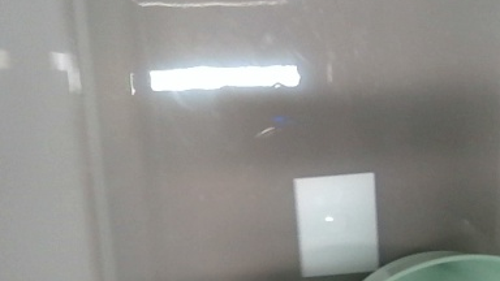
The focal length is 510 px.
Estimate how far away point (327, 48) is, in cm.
21.7
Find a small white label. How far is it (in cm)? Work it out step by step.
Location: (337, 223)
Edges: (333, 176), (341, 273)
Span in pixels = sqrt((341 - 333)^2 + (273 - 176)^2) = 97 px
Real span ≈ 4.6 cm
Depth = focal length * real span / span in pixels = 510 * 4.6 / 97 = 24.2 cm
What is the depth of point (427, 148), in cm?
22.6
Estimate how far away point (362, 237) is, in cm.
23.3
